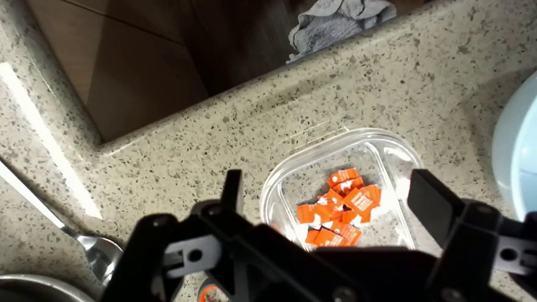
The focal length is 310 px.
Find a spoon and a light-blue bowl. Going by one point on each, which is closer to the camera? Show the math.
Spoon: at (103, 251), depth ≈ 29.3 cm
Light-blue bowl: at (515, 132), depth ≈ 21.1 cm
Comparison: 21.1 < 29.3
Closer to the camera: light-blue bowl
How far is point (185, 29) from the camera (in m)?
1.029
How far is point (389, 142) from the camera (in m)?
0.286
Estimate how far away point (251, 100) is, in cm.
27.7
